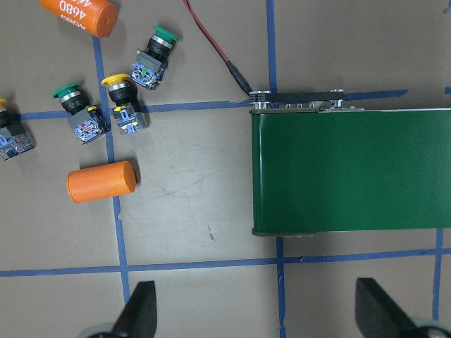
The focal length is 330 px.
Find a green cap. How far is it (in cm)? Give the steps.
Position in the image: (69, 88)
Edge pixels: (52, 96), (77, 84)
Apparent size = √((77 - 52)² + (96 - 84)²) = 28 px
True size ≈ 3.5 cm
Depth = focal length · true size / apparent size = 330 · 3.5 / 28 = 41.2 cm
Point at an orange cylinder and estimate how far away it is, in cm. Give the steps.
Position in the image: (111, 179)
Edge pixels: (67, 188), (134, 175)
Apparent size = √((134 - 67)² + (188 - 175)²) = 68 px
True size ≈ 8.9 cm
Depth = focal length · true size / apparent size = 330 · 8.9 / 68 = 43.2 cm
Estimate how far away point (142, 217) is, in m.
0.490
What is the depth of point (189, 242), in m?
0.496
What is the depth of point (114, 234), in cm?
49.5
